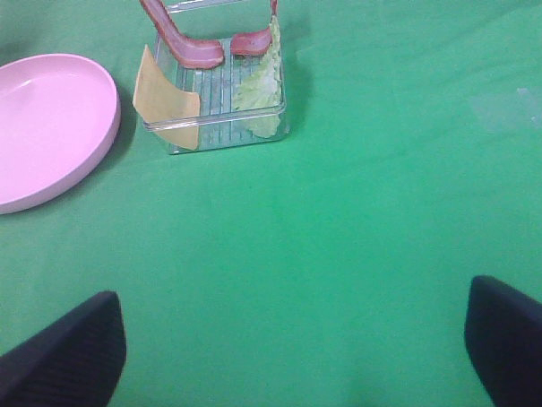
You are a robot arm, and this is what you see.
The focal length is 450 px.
To line the gripper up with the green cloth at pixel [291, 273], it needs to move 8 mm to the right.
The approach-axis offset between the TCP and the green cloth at pixel [291, 273] is 210 mm.
